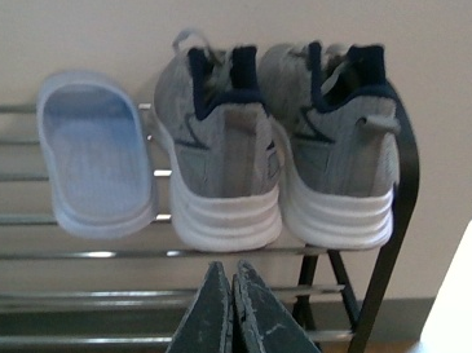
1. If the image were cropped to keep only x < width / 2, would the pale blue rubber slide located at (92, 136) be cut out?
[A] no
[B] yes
A
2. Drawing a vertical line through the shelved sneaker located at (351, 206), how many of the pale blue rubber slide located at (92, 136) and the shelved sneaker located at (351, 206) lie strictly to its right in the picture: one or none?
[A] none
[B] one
A
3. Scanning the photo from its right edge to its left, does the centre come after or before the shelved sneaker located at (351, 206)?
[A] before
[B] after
B
